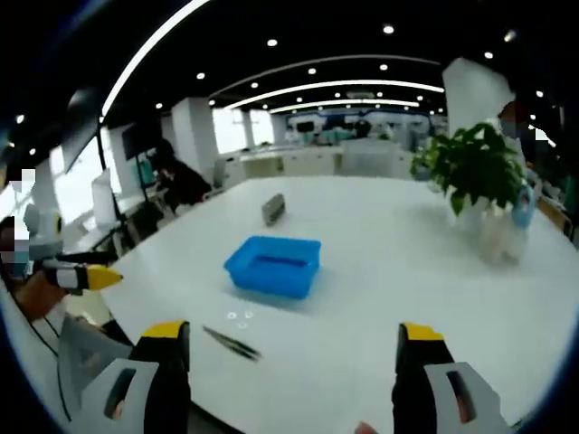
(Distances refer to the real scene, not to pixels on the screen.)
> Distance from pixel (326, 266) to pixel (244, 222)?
14.1 in
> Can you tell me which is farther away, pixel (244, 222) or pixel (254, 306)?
pixel (244, 222)
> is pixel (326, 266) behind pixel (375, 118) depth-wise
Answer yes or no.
no
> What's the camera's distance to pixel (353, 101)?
171.6 in
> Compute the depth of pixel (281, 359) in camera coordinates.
8.8 in
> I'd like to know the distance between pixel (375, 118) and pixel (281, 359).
231.9 in
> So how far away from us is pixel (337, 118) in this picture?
187.4 in
